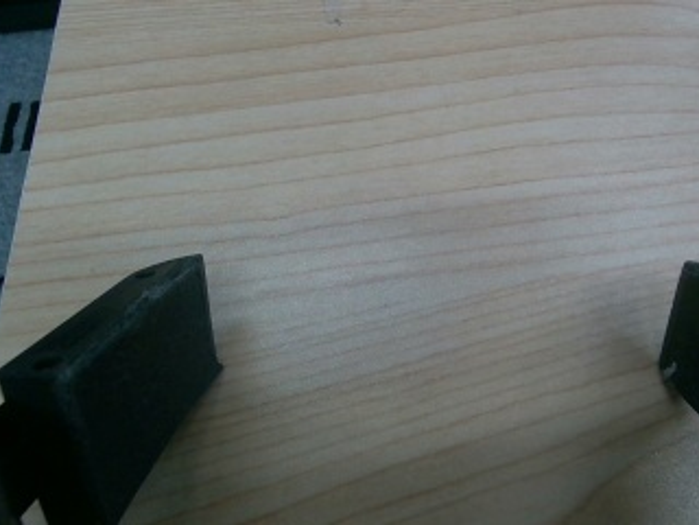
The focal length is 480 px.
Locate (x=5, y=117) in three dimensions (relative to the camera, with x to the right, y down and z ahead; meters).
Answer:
(-0.778, -0.331, 1.150)

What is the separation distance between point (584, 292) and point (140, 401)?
0.289 feet

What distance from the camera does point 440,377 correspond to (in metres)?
0.10

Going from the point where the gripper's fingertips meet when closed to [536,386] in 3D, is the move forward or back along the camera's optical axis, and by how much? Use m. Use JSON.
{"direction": "back", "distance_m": 0.019}

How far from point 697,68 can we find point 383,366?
12.2 centimetres

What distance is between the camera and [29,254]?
115 millimetres

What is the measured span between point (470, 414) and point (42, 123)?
0.13 meters

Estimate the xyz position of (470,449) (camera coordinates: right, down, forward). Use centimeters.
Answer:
(2.3, 3.6, 8.9)

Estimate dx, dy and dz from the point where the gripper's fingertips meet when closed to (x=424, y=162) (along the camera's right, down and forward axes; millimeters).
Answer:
(-1, -33, 6)

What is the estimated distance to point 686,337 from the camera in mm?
76

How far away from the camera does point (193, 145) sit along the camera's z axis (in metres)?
0.13

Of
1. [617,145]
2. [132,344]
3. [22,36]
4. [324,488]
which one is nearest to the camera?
[132,344]

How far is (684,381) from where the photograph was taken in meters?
0.08

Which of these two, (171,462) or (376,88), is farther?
(376,88)

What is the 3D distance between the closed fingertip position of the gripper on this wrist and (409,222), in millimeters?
18

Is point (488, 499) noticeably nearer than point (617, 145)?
Yes

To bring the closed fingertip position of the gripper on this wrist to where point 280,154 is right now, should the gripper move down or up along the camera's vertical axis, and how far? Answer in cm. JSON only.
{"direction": "up", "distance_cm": 3.5}

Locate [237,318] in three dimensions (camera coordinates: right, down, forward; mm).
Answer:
(-24, 12, 105)

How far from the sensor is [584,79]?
0.13m

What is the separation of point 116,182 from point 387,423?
0.09 metres

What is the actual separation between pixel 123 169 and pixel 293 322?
61mm

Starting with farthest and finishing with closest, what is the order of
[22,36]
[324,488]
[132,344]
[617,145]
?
[22,36], [617,145], [324,488], [132,344]

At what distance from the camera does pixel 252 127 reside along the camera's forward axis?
0.13 meters

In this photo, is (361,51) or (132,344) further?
(361,51)

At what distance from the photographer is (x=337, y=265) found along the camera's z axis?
0.355ft

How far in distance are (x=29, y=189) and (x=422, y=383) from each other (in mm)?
106

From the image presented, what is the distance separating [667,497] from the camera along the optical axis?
83mm
